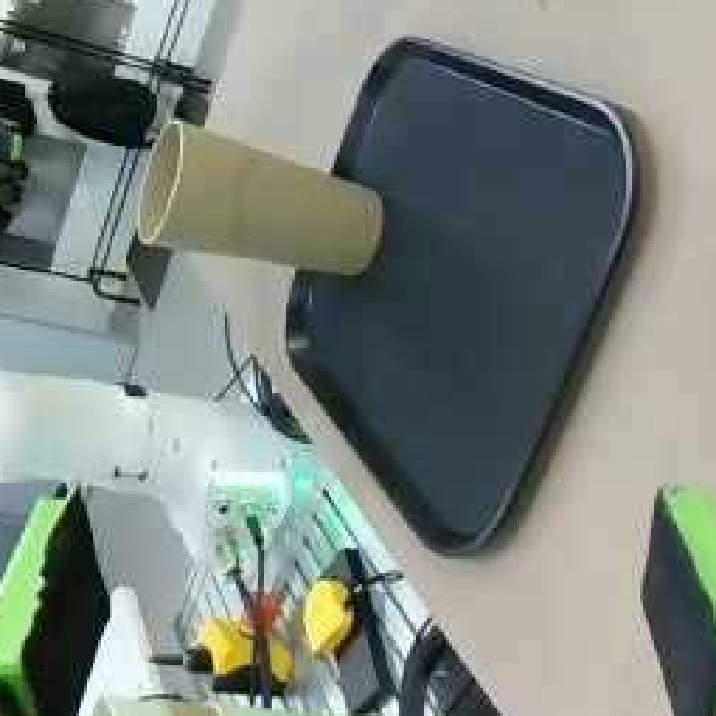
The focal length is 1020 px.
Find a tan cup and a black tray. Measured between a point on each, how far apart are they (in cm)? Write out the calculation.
Tan cup: pixel (217, 197), depth ≈ 64.8 cm
Black tray: pixel (442, 355), depth ≈ 61.6 cm
Gap across the image ≈ 17.1 cm
Depth gap = 64.8 − 61.6 = 3.2 cm
Distance = √(gap across the image² + depth gap²) = √(17.1² + 3.2²) = 17.4 cm
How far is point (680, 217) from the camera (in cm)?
46.1
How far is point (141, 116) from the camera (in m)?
4.148
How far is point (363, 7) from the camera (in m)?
0.835
